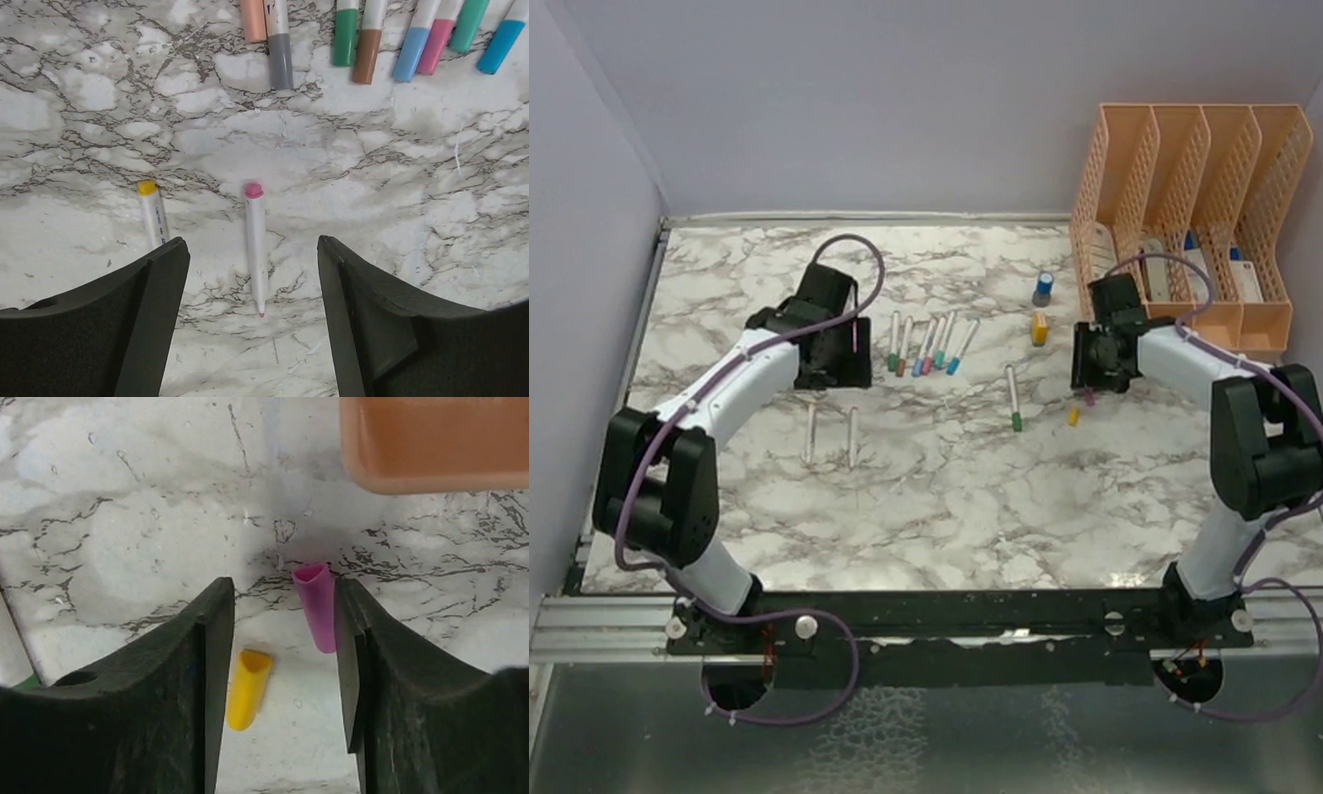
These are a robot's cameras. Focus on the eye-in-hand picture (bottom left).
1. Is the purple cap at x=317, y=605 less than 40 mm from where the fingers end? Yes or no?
Yes
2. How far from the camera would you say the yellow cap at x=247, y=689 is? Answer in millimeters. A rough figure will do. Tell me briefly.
Roughly 172 mm from the viewpoint.
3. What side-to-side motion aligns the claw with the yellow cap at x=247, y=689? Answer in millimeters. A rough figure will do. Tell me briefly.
Approximately 15 mm left.
